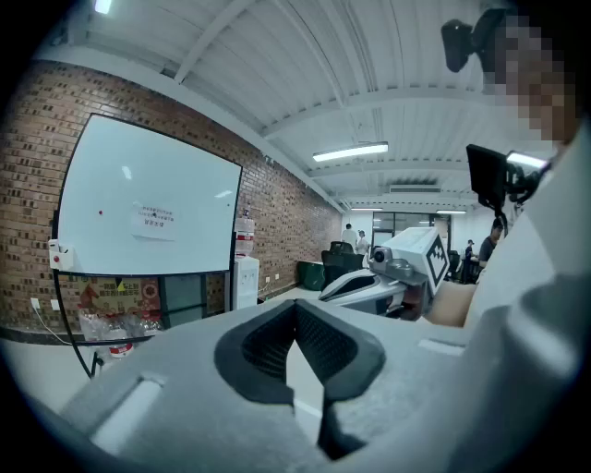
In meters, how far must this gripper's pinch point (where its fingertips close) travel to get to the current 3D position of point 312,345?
0.04

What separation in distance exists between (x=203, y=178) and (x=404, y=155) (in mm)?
2978

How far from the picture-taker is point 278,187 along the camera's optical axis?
216.4 centimetres

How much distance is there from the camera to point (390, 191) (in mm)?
3030

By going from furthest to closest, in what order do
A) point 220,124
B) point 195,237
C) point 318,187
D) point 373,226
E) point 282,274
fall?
point 373,226
point 318,187
point 282,274
point 220,124
point 195,237

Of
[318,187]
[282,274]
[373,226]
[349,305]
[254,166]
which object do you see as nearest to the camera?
[349,305]

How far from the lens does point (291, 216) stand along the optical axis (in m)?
2.50

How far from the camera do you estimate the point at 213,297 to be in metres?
1.32

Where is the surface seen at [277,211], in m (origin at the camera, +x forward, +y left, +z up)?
(2.182, 0.296, 0.390)

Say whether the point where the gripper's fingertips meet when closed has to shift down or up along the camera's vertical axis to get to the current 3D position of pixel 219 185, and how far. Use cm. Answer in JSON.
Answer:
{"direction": "up", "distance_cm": 38.6}

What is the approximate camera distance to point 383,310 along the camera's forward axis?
5.55 inches

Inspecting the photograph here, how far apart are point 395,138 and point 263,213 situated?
2.31 meters

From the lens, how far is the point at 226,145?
133.0 centimetres

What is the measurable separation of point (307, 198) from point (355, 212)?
239.5 cm

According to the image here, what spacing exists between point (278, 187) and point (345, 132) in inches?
52.93

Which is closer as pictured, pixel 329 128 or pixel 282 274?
pixel 329 128

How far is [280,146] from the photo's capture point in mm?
2127

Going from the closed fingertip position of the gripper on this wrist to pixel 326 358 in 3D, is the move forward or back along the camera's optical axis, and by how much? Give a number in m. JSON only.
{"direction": "back", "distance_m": 0.045}

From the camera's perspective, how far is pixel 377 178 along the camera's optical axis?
295.2cm

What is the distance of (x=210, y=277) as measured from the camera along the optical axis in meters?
1.29

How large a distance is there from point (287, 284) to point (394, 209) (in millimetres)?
4144

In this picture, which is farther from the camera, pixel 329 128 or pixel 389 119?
pixel 329 128

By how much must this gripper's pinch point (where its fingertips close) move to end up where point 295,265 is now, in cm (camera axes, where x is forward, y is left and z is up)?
(259.2, 2.9, -53.9)

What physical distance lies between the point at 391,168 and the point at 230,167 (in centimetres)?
278.2

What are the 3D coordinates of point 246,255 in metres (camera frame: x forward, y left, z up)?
(1.425, 0.531, -0.212)

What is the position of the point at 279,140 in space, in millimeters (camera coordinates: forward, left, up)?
(2051, 278, 1577)
